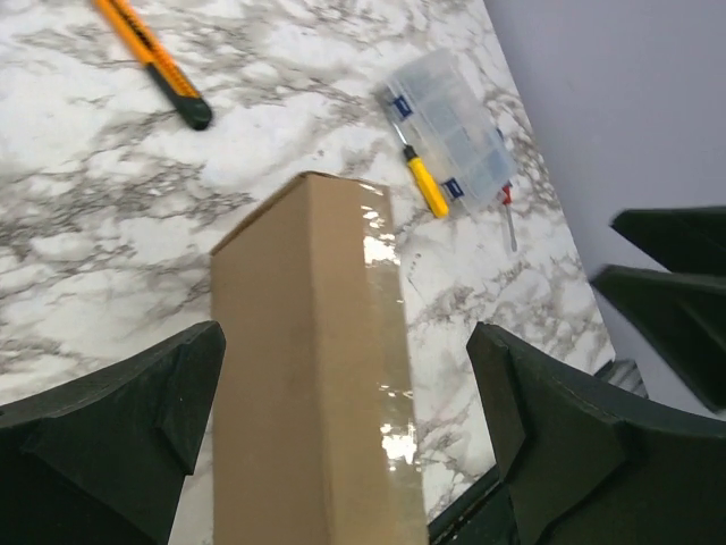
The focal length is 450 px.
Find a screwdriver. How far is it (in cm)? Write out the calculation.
Pixel: (427, 184)
Edge pixels: (396, 123), (443, 216)
Span in the image = √((443 - 396)² + (216 - 123)²) = 104 px
Actual span ≈ 13.1 cm
Distance = focal length × actual span / span in the image = 450 × 13.1 / 104 = 56.7 cm
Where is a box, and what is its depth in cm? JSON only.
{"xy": [315, 460], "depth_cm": 22.8}
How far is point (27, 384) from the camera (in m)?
0.303
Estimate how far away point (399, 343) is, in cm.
26.2
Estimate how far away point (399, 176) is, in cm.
55.7
